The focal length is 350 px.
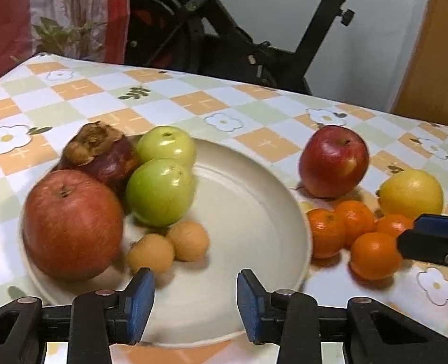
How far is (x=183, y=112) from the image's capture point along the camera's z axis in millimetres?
406

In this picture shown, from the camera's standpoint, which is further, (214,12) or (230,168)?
(214,12)

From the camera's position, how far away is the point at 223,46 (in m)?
1.137

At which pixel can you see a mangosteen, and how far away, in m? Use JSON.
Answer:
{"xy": [104, 157], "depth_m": 0.226}

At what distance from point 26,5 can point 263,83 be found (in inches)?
29.24

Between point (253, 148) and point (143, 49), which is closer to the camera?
point (253, 148)

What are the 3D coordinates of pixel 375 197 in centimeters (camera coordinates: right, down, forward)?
(15.4, 1.5, 33.6)

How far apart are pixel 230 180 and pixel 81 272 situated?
0.154 metres

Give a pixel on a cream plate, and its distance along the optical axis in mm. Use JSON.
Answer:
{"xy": [262, 205], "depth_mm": 281}

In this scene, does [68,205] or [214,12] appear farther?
[214,12]

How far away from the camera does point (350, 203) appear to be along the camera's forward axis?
275 millimetres

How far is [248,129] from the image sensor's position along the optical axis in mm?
397

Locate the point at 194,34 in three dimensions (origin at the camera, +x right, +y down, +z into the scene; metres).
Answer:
(-0.093, -0.501, 1.128)

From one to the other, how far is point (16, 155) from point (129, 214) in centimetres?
13.9

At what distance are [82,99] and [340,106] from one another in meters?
0.368

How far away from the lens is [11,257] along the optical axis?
0.205 m

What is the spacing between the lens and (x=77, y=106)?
0.379 metres

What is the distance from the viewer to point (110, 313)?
95mm

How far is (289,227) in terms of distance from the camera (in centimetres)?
25.3

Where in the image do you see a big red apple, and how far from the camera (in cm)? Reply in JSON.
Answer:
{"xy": [73, 226], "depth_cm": 17.3}
